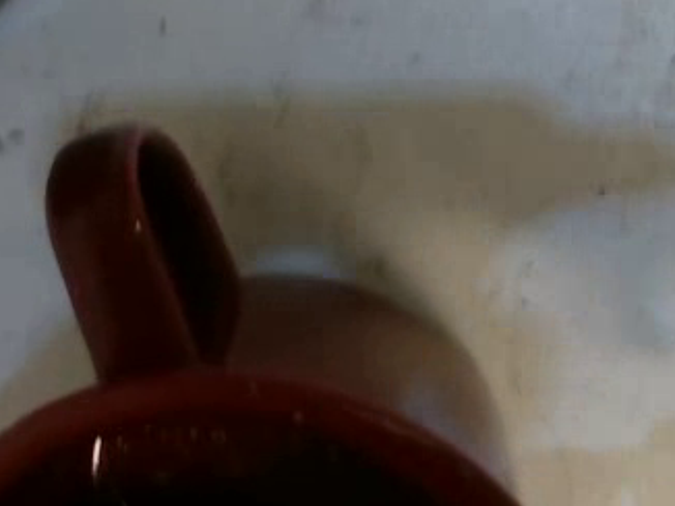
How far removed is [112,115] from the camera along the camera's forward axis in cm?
23.9

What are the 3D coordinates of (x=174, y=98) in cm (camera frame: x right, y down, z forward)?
(-3.1, -2.9, 23.8)

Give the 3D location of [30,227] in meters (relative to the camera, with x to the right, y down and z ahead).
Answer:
(-0.060, -0.005, 0.245)

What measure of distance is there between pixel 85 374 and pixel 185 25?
7.2 cm

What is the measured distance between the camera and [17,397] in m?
0.25

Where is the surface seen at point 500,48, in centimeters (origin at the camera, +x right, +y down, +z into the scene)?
(3.0, -3.7, 23.2)

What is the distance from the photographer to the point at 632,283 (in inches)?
9.44

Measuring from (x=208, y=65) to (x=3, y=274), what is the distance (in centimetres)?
5.9

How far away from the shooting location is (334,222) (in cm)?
24.1

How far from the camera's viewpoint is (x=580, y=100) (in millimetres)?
233

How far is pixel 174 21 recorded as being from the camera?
0.23 meters

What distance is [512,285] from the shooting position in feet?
0.79

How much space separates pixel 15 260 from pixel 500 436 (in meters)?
0.10

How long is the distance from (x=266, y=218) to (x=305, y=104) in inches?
0.91

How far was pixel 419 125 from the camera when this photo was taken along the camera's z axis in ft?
0.78

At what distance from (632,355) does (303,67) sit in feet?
0.27

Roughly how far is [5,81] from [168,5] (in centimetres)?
3.5

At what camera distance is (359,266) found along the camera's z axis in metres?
0.24
